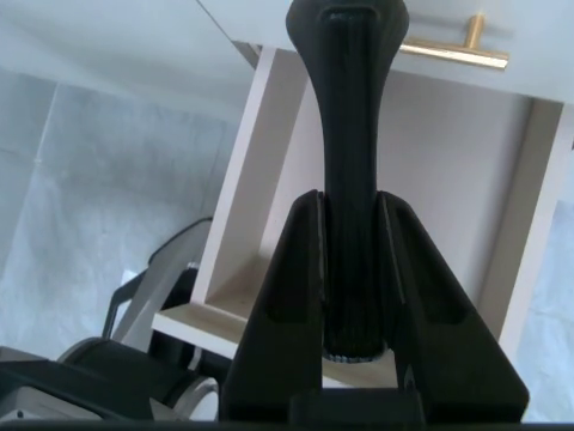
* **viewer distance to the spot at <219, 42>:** 444mm
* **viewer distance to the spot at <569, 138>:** 377mm
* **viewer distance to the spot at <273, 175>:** 566mm
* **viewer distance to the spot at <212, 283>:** 491mm
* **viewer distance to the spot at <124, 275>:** 1147mm
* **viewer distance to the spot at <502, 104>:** 509mm
